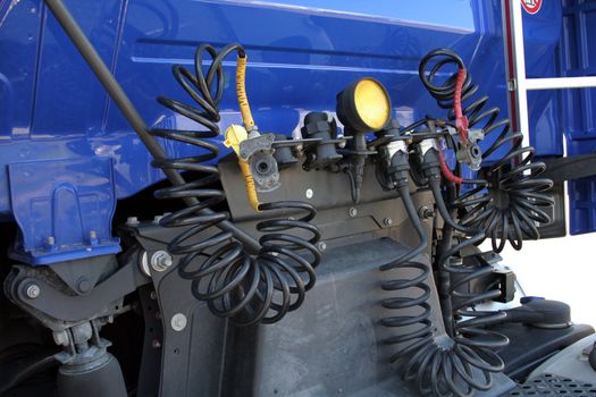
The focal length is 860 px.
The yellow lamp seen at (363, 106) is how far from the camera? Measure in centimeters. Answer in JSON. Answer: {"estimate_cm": 181.6}
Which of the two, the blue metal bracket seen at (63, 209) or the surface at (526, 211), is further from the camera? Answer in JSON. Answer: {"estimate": "surface at (526, 211)"}
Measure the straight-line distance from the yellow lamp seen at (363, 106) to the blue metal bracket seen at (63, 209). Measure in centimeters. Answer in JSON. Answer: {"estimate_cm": 65.4}
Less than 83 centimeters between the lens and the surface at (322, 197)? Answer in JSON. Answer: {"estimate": false}
